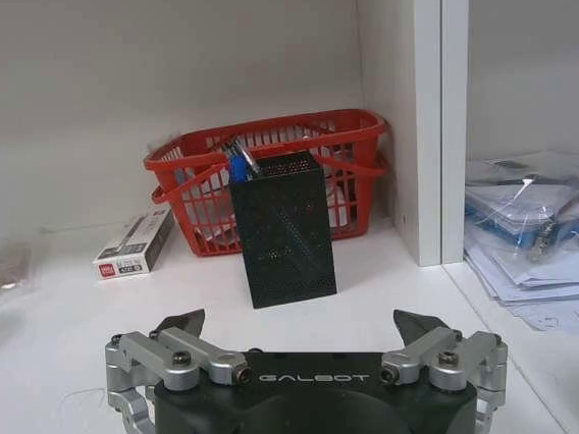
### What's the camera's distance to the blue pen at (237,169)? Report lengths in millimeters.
306 millimeters

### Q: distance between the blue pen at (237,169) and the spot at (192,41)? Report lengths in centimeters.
28.8 centimeters

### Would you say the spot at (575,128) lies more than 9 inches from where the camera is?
Yes

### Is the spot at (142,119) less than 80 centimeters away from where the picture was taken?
Yes

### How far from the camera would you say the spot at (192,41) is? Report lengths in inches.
20.0 inches

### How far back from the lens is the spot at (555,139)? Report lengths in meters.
0.558 meters

